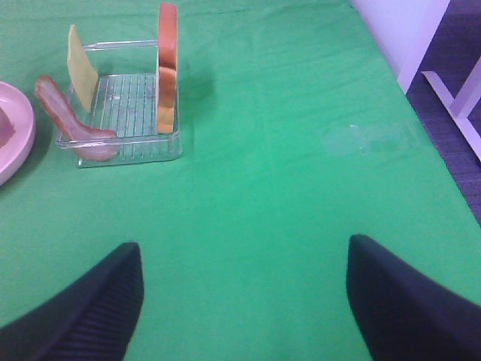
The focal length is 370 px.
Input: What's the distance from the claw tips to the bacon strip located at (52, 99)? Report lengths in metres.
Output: about 0.364 m
